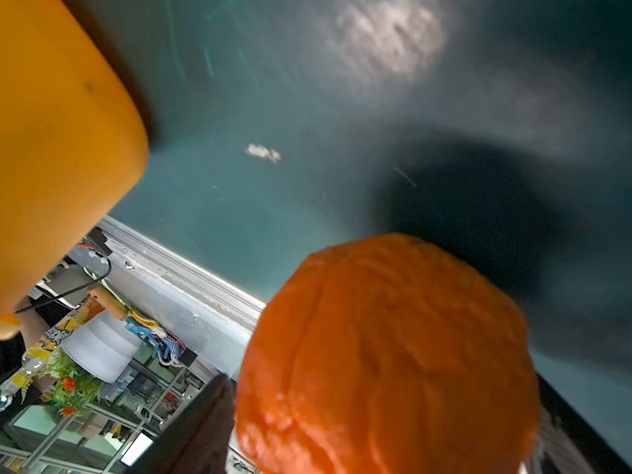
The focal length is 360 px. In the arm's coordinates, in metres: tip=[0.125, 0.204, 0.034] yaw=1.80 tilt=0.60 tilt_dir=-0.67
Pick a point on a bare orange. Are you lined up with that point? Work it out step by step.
Bare orange: pixel (385, 383)
Spot straight below the gripper: (418, 292)
Error right in the image ≈ 0.006 m, ignoring height (the point only appears left of the landing spot because of the viewpoint)
Error up in the image ≈ 0.039 m, ignoring height (the point only appears below the landing spot because of the viewpoint)
Image right, in the arm's axes = (cos(yaw), sin(yaw)) = (cos(1.80), sin(1.80)) = (-0.227, 0.974)
Image up, in the arm's axes = (-sin(yaw), cos(yaw)) = (-0.974, -0.227)
Move = error right * image right + error up * image up = 0.006 * (-0.227, 0.974) + 0.039 * (-0.974, -0.227) = (-0.039, -0.003) m
New position = tip + move = (0.125, 0.204) + (-0.039, -0.003) = (0.086, 0.201) m
Length of the move = sqrt((-0.039)^2 + (-0.003)^2) = 0.039 m
Lined up (within 0.02 m)? 0.039 >= 0.02, so no
